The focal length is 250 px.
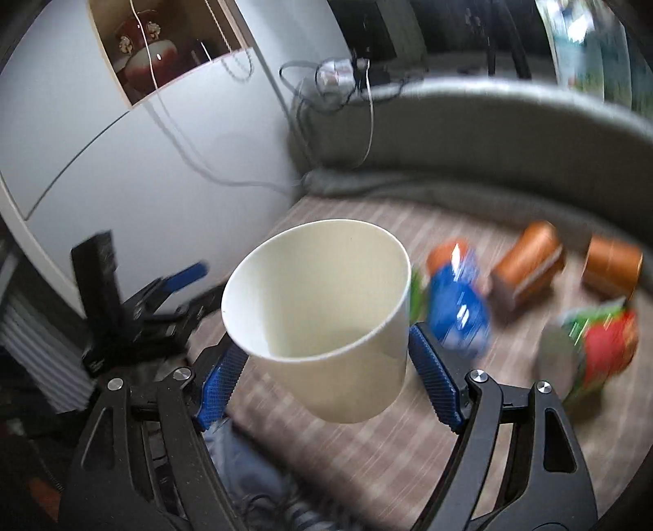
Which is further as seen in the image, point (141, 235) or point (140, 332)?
point (141, 235)

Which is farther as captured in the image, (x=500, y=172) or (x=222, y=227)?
(x=222, y=227)

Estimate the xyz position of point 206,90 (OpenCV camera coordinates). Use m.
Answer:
(-0.253, -0.349, 0.392)

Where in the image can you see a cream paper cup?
(326, 314)

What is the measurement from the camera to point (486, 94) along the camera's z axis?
0.752ft

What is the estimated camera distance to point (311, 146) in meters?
0.55

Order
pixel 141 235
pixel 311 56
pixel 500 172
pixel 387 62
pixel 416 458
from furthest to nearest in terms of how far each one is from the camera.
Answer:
pixel 387 62
pixel 311 56
pixel 141 235
pixel 500 172
pixel 416 458

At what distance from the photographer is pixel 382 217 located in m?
0.42

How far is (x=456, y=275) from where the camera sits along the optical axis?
221 mm

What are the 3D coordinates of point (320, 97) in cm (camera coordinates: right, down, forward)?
(-1.7, -33.3, 44.6)

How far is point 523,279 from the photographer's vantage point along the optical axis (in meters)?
0.20

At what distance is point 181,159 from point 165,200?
3.50 inches

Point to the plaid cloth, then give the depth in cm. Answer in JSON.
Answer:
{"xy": [367, 454], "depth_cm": 18.2}

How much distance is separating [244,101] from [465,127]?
17.77 inches

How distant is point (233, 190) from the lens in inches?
20.43

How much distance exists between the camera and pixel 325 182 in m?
0.53

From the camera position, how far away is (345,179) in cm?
50.2

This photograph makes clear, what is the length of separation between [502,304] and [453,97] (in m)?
0.28

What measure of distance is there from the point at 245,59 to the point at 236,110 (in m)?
0.13
